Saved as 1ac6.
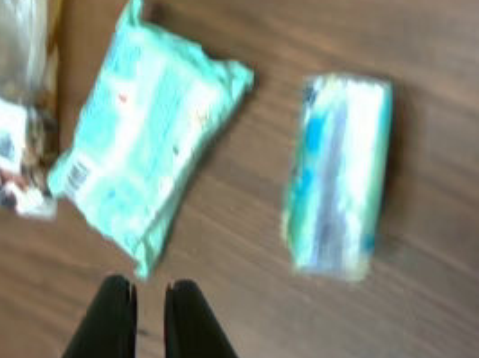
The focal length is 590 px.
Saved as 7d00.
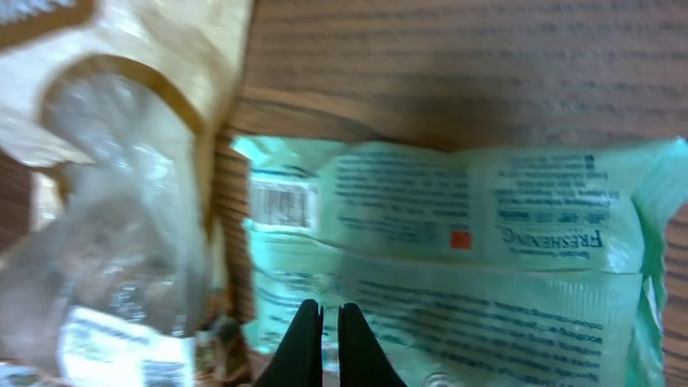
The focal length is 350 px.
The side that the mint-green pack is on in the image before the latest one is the left.
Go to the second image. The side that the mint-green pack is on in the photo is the right.
